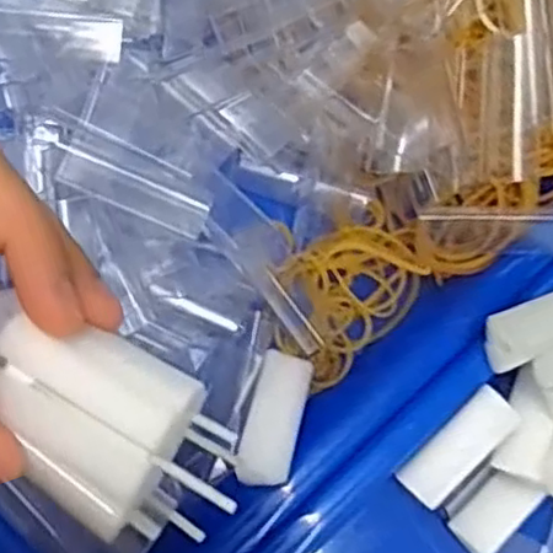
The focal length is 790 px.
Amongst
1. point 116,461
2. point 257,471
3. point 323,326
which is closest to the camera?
point 116,461

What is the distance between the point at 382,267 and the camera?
0.32m

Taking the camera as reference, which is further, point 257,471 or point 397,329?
point 397,329

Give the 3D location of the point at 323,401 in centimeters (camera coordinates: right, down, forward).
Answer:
(1.6, 4.5, 30.7)

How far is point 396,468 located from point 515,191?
4.46 inches

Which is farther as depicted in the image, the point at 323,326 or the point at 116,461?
the point at 323,326

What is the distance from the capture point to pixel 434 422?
295 millimetres

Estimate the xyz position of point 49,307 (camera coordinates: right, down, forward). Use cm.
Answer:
(-5.1, 0.7, 17.5)

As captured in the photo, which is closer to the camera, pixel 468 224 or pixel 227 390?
pixel 227 390

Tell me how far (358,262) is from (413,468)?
0.08 m

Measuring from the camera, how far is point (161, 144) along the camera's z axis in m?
0.28

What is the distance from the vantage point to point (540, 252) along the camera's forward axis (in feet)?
1.01

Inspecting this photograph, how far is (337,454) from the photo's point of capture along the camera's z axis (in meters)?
0.29

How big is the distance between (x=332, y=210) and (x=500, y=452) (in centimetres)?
10.4

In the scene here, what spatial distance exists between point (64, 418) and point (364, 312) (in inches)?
6.30

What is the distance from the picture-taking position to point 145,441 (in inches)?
7.00

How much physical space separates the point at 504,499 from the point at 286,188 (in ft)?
0.44

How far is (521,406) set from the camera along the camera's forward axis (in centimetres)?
30.4

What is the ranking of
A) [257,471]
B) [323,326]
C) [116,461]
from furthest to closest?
1. [323,326]
2. [257,471]
3. [116,461]

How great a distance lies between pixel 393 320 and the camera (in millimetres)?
320

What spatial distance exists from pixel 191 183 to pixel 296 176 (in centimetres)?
4.3

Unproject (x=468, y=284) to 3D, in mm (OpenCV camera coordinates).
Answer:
(70, 2, 316)

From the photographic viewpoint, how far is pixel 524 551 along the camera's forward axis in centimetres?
30.7
